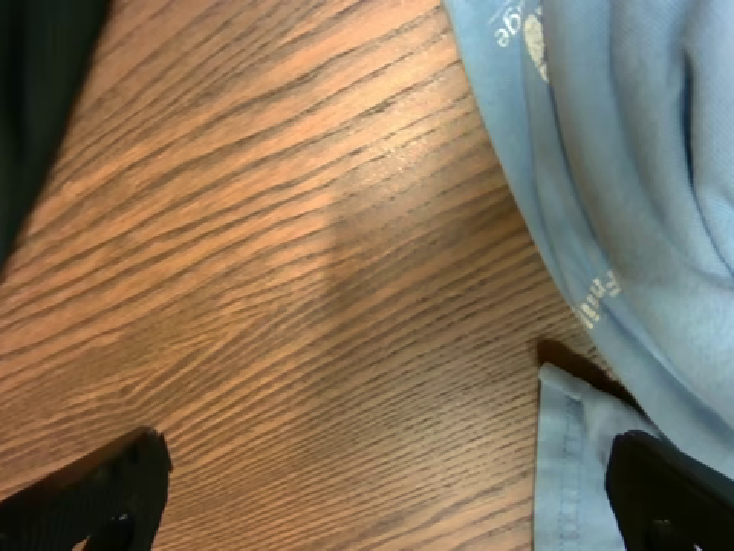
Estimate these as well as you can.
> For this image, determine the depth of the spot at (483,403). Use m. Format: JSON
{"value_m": 0.169}
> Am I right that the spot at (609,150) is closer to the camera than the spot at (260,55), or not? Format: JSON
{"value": true}
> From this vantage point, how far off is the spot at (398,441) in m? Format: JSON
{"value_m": 0.179}
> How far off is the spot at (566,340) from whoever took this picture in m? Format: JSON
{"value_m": 0.158}
